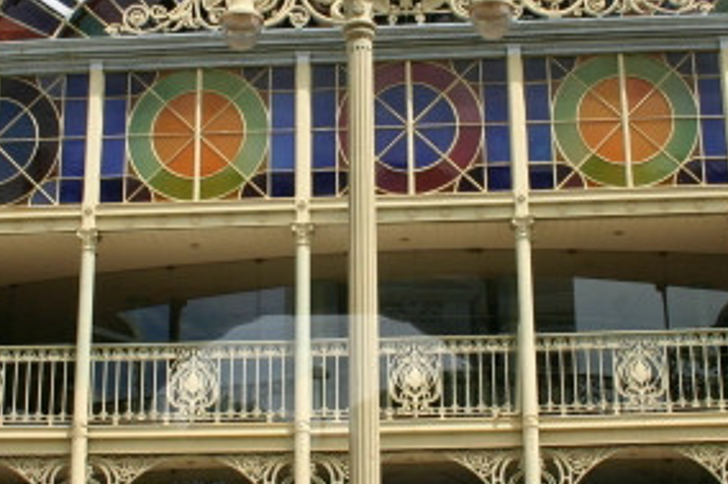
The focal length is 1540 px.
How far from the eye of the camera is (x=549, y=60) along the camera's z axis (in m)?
19.7

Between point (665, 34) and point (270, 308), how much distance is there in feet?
20.6

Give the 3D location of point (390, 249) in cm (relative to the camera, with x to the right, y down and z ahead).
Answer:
(35, 10, 2033)

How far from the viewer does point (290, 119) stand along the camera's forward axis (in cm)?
1957

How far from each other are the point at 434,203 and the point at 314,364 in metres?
2.48

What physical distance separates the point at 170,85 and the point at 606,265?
628 centimetres

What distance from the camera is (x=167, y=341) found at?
20.7 metres

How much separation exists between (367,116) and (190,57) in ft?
30.8

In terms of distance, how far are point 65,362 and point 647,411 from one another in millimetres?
7273

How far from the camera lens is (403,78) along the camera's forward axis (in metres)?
19.7

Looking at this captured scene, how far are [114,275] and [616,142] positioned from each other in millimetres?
7082

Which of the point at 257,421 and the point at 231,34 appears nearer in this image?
the point at 231,34

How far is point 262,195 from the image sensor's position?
1938 centimetres

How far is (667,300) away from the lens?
20.7 m

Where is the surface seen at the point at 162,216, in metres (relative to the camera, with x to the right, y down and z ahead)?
(-2.52, -0.32, 19.16)

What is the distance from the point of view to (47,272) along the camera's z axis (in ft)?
69.1

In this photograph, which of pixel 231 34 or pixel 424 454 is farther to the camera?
pixel 424 454

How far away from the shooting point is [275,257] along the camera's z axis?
67.5 ft

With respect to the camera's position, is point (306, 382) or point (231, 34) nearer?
point (231, 34)

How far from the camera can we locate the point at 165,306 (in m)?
21.1

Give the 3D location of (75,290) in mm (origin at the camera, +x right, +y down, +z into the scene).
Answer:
(-4079, 688, 21637)
